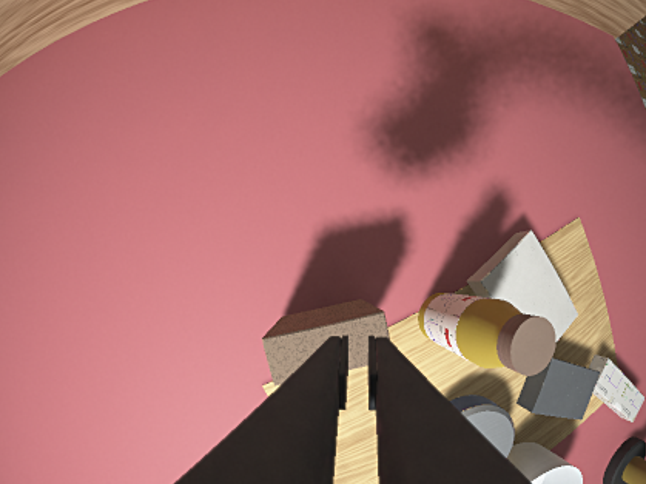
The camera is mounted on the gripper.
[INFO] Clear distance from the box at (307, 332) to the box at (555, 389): 17 cm
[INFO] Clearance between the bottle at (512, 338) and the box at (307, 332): 4 cm
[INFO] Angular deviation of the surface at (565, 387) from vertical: 90°
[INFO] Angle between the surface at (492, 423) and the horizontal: 0°
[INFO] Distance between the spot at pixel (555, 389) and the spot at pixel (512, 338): 18 cm
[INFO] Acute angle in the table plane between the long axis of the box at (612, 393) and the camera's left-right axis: 35°
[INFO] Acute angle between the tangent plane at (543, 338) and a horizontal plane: 0°
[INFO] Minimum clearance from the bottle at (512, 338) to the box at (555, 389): 9 cm
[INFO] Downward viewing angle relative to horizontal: 84°
